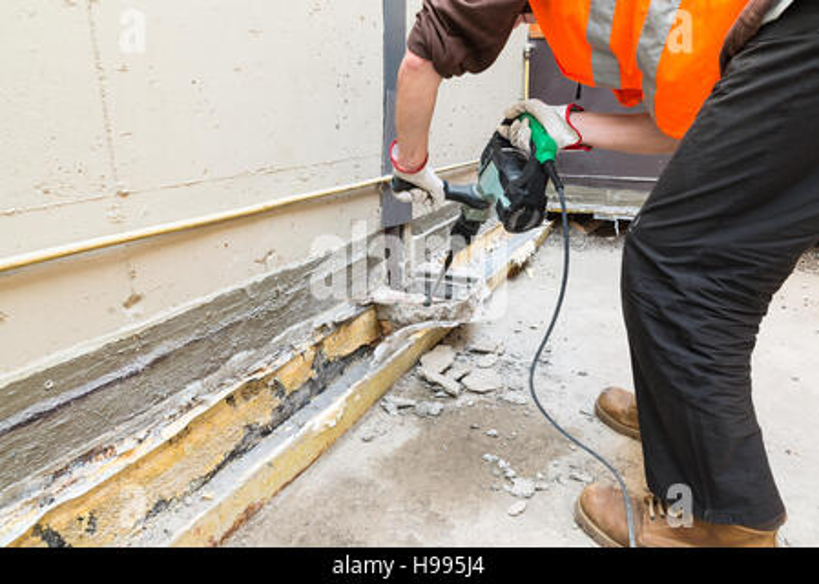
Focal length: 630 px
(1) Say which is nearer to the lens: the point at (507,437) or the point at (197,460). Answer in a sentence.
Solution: The point at (197,460) is the nearer one.
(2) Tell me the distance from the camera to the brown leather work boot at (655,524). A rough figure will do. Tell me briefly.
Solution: Looks like 93 cm.
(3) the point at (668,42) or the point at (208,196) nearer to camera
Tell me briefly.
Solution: the point at (668,42)
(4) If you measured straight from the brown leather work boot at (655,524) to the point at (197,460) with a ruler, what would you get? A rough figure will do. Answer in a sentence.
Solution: It's about 70 cm.
